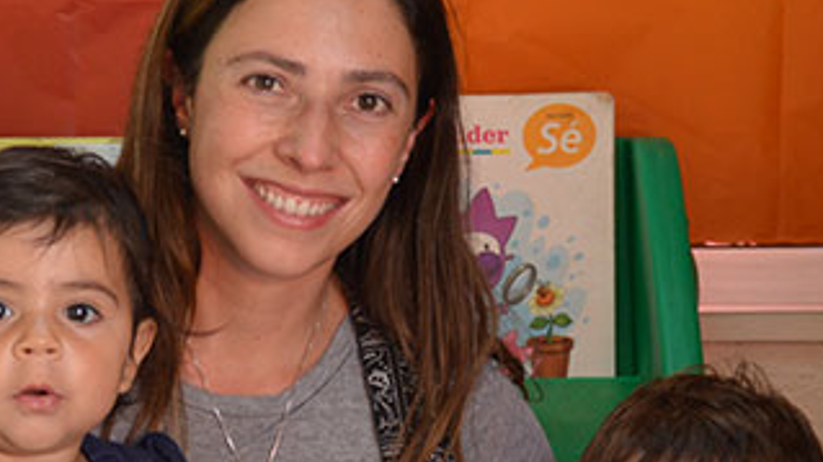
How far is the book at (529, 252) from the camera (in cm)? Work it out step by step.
Endpoints: (538, 92), (538, 377)
Actual span ≈ 29.0 cm
Span in the image = 377 - 92 = 285 px
Focal length ≈ 2090 px
Depth = focal length × actual span / span in the image = 2090 × 29.0 / 285 = 212.7 cm
